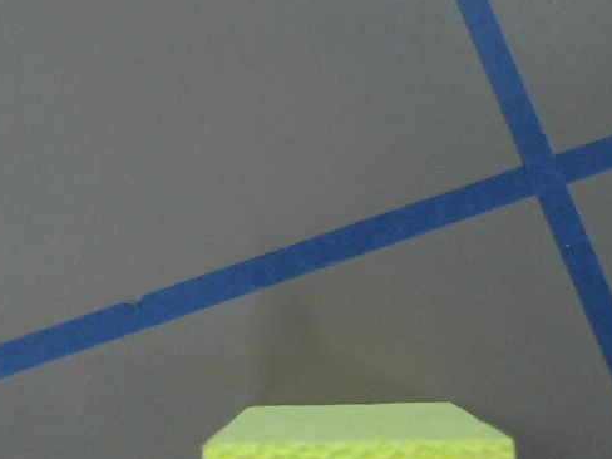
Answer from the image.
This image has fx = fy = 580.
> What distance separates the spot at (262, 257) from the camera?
18.4 centimeters.
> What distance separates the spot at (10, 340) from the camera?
18.4 centimeters.
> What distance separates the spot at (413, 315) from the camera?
17.9 centimeters.
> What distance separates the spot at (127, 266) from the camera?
18.5 centimeters.
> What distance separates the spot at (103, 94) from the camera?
19.4 centimeters.
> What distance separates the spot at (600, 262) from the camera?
17.8 centimeters.
